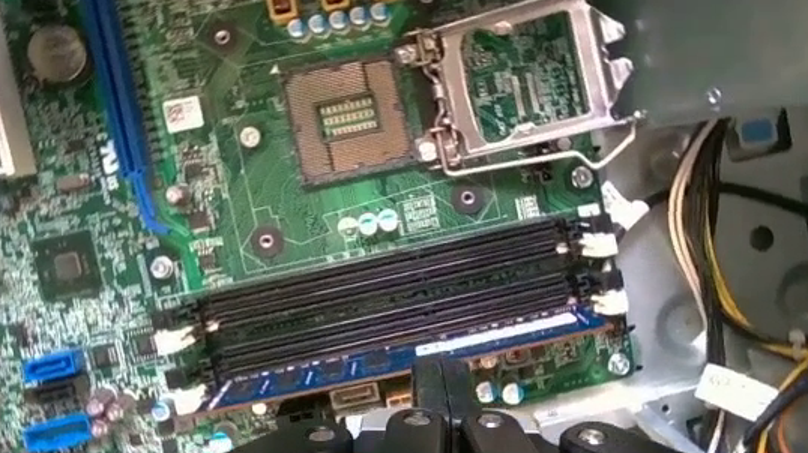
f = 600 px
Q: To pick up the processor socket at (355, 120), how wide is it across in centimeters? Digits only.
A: 3.9
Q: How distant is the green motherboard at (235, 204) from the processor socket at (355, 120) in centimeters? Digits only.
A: 5.3
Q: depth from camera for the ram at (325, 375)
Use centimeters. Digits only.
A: 19.8
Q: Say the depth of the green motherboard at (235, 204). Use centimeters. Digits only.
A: 21.4
